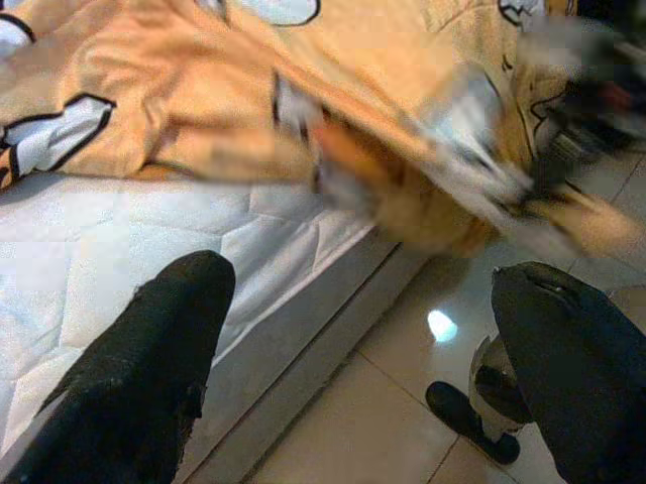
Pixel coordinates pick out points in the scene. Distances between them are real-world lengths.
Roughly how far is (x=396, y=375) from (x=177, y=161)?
64.7 centimetres

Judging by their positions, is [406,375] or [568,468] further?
[406,375]

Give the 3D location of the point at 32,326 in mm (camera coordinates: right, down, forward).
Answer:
(-226, 64, 318)

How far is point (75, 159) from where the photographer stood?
1.142ft

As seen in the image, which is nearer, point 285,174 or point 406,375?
point 285,174

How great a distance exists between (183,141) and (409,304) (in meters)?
0.656

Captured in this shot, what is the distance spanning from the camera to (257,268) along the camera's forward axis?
0.400 metres

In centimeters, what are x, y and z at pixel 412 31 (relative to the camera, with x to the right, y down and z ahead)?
(9.2, -22.6, 43.6)

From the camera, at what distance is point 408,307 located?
2.920ft

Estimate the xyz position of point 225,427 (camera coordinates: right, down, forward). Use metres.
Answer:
(-0.125, 0.229, 0.514)

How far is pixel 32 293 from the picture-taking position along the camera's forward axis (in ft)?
1.064

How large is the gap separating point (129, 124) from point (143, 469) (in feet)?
1.145

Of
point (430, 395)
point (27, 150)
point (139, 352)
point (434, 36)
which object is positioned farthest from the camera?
point (430, 395)

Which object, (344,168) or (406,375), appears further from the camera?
(406,375)

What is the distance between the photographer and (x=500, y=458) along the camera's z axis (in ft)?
2.410

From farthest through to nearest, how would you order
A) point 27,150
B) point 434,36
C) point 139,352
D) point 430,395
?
point 430,395, point 434,36, point 27,150, point 139,352

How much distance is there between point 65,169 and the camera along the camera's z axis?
351 millimetres

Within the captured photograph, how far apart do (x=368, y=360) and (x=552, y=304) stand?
0.809 meters

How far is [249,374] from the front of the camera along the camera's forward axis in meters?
0.482

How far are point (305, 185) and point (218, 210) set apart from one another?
0.290ft

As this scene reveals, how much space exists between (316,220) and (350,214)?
0.048 metres

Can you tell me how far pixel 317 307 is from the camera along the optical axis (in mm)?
528

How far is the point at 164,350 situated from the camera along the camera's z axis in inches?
2.61
